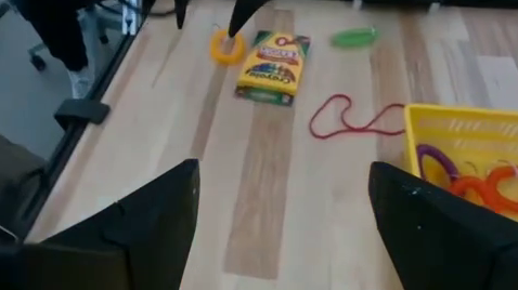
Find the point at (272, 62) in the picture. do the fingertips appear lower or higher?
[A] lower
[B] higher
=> [A]
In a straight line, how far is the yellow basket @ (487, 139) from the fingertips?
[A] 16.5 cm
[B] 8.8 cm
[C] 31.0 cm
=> [C]
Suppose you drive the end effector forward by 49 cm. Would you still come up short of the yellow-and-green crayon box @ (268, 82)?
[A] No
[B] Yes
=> [A]
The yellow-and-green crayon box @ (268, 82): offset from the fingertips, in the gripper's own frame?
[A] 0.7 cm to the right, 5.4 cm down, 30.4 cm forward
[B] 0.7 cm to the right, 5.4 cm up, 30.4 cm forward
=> [A]
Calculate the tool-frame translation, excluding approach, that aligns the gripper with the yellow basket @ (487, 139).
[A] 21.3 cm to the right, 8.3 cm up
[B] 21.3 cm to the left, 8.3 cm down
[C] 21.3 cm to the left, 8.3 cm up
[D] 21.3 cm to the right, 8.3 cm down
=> [D]
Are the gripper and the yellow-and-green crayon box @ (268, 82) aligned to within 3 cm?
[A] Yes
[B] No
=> [B]
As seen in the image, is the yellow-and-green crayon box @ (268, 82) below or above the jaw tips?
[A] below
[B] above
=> [B]
